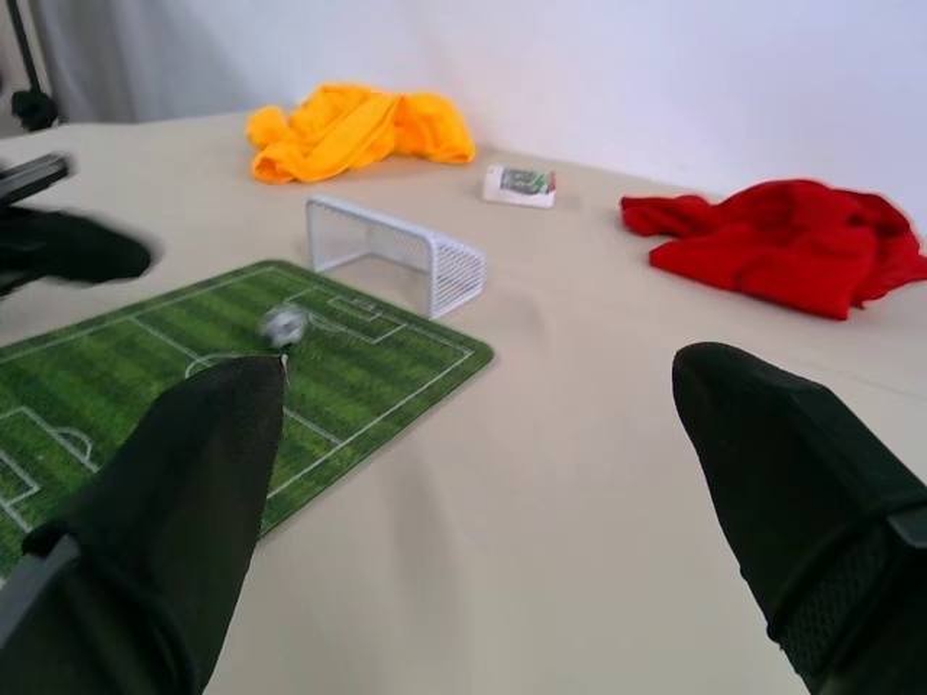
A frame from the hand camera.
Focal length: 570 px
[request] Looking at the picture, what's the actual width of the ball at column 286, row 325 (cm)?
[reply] About 2.8 centimeters, judging by the image.
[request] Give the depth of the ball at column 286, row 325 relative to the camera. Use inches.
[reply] Depth: 12.9 inches.
